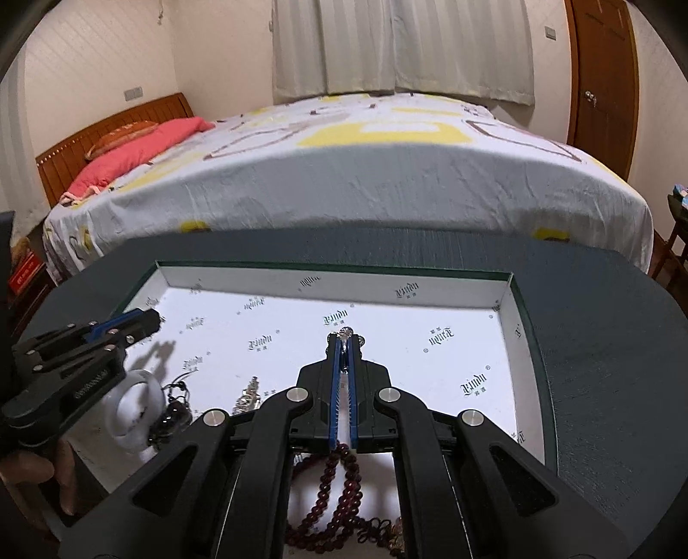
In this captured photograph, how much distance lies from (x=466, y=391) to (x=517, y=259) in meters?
0.18

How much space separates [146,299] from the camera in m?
0.22

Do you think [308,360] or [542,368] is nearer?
[542,368]

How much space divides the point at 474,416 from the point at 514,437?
3.48 inches

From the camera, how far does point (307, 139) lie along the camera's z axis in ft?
1.29

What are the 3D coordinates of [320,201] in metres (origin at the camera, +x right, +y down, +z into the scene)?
(-0.031, -0.103, 0.346)

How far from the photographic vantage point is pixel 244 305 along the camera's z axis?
0.711ft

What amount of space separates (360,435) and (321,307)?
0.14 meters

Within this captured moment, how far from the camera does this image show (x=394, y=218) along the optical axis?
0.33 m

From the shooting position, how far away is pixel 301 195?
349 mm

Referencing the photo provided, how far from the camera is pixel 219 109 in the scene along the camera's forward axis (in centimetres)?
156.9

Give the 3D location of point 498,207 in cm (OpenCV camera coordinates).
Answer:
(20.0, -9.0, 29.4)

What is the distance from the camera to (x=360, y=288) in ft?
0.65

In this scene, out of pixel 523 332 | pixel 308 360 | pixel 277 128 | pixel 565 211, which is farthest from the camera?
pixel 277 128

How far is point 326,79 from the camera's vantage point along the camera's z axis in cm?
131.9

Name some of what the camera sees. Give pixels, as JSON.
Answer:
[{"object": "dark bead strand", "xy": [339, 486]}]

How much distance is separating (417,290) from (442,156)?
0.20m

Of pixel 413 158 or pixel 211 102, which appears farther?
pixel 211 102
